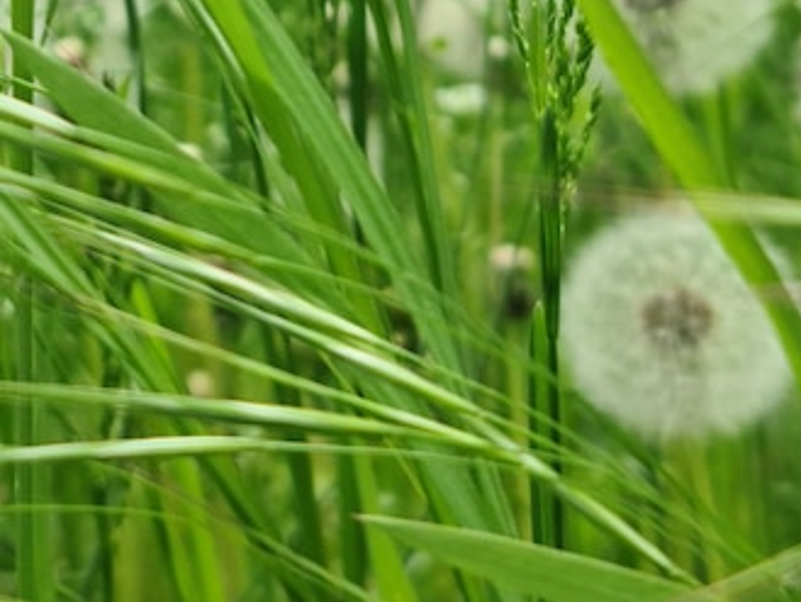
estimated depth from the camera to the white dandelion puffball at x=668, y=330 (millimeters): 635
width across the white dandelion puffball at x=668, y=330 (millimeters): 46
